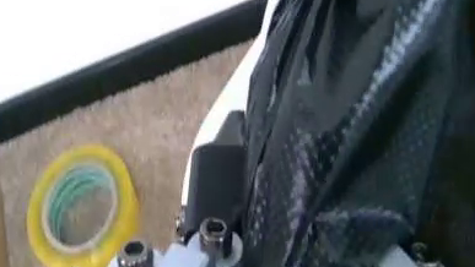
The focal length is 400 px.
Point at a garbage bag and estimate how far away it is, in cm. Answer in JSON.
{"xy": [312, 250], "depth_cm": 8.1}
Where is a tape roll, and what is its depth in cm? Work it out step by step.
Pixel: (84, 169)
Endpoints: (27, 214), (138, 207)
Size in pixels = √((138 - 27)² + (214 - 207)²) = 111 px
True size ≈ 12.6 cm
Depth = focal length × true size / size in pixels = 400 × 12.6 / 111 = 45.4 cm
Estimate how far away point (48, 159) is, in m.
0.532
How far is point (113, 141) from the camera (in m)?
0.538
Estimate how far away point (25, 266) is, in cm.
47.1
